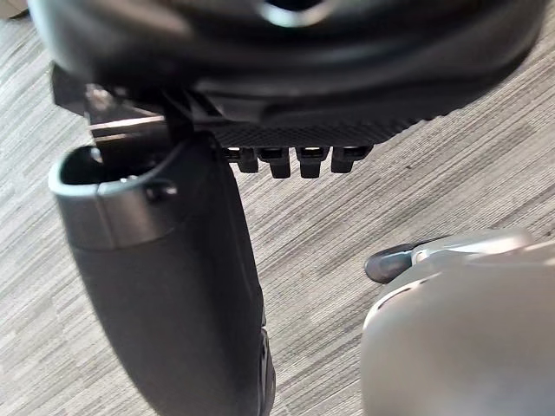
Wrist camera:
<question>Relative to the camera, is point column 493, row 218 farther off than point column 89, row 336?
A: Yes B: No</question>
<answer>B</answer>
<question>When you look at this picture and think about how far things are from the camera, which would you say is nearer, point column 422, row 36 or point column 388, row 133?
A: point column 388, row 133 B: point column 422, row 36</question>
<answer>B</answer>
<question>Estimate depth: point column 401, row 316.
A: 3.4 centimeters B: 17.6 centimeters C: 10.2 centimeters D: 5.9 centimeters</question>
<answer>C</answer>
<question>Which is at a greater distance from the camera, point column 182, row 351 or point column 289, row 358?
A: point column 289, row 358 B: point column 182, row 351</question>
<answer>A</answer>
<question>Tell me the distance between point column 289, row 358 and point column 493, row 218.
A: 93.3 centimeters B: 51.8 centimeters C: 301.8 centimeters D: 167.8 centimeters</question>
<answer>B</answer>
